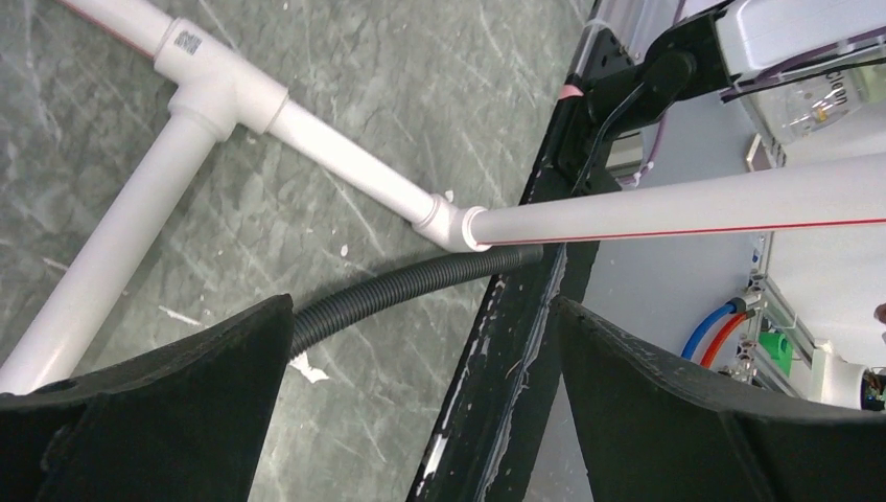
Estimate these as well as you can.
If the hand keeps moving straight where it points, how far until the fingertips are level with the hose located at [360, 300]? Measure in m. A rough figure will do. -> 0.09 metres.
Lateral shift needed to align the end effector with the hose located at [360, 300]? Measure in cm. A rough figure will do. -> 5 centimetres left.
